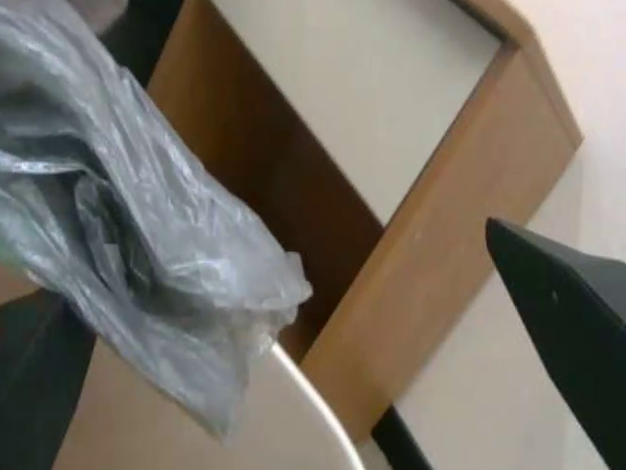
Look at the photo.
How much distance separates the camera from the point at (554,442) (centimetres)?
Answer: 63.3 cm
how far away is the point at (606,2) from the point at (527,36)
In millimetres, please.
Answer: 361 mm
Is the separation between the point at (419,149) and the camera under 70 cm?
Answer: yes
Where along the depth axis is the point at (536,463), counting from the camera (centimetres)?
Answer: 64.3 cm
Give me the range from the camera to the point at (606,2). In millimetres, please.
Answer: 627 mm
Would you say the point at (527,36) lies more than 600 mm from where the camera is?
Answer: no
